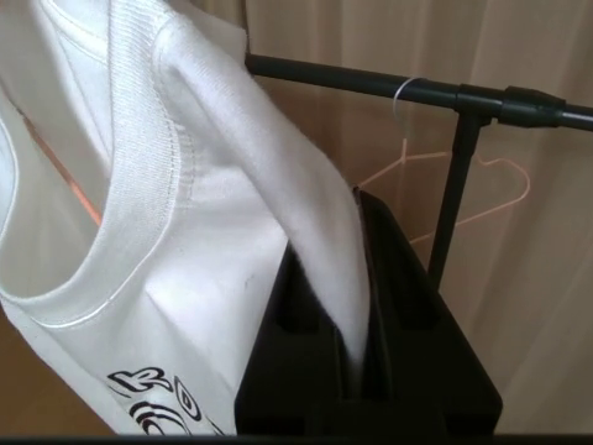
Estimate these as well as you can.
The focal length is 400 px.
Of the spot at pixel (458, 282) and the spot at pixel (497, 188), which one is farther from the camera? Reply in plain English. -> The spot at pixel (458, 282) is farther.
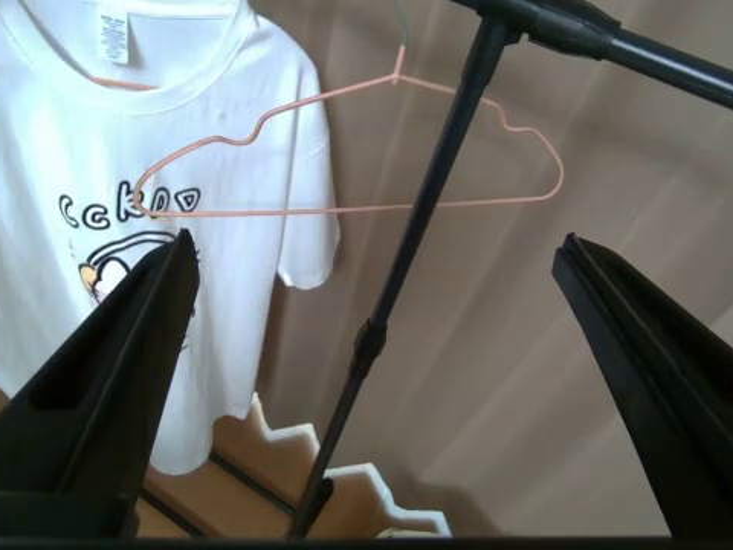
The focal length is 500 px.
Of the spot at pixel (712, 309) and the spot at pixel (312, 295), which one is farther from the camera? Reply in plain English. -> The spot at pixel (312, 295) is farther.
